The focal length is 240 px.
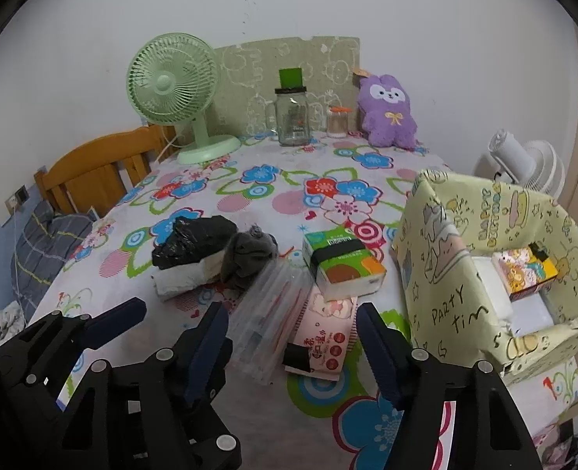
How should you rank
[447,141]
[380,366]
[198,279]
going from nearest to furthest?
1. [380,366]
2. [198,279]
3. [447,141]

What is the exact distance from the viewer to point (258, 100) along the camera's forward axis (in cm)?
58.8

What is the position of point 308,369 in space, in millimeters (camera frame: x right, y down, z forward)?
(14, 93, 148)

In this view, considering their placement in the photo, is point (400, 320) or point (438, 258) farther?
point (400, 320)

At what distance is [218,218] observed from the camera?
276 mm

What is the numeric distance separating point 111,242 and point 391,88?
0.669 meters

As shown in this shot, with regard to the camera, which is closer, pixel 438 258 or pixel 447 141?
pixel 438 258

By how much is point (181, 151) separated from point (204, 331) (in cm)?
59.0

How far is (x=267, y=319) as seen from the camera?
0.544 feet

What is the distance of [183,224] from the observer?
24.7cm

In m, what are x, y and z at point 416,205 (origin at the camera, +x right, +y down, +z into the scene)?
(0.097, -0.023, 0.165)

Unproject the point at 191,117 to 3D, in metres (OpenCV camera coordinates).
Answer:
(-0.212, -0.258, 0.448)

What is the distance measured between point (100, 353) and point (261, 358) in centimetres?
17.1

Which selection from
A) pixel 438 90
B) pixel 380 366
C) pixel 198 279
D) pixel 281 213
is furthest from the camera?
pixel 438 90

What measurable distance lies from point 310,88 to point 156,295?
602 mm

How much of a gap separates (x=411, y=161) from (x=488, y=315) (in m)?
0.439

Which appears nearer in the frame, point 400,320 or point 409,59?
point 400,320

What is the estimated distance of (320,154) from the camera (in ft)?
1.548

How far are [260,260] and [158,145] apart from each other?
64.6cm

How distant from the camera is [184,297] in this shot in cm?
21.6

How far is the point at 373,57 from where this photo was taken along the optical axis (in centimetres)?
48.1

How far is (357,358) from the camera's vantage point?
15.6 centimetres

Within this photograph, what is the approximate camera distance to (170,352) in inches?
2.80
